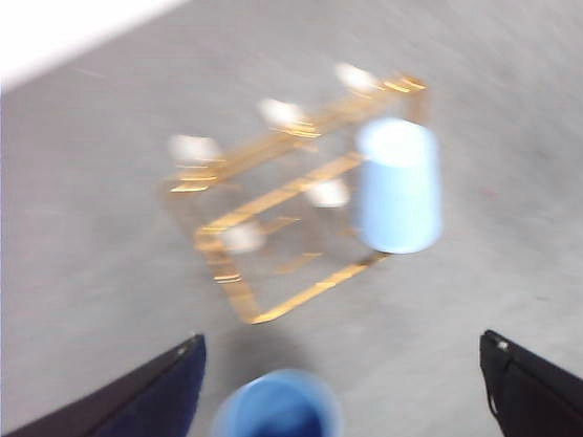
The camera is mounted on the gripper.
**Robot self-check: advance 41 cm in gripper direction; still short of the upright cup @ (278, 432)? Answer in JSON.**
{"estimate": false}

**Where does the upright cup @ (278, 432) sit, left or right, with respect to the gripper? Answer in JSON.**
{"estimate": "left"}

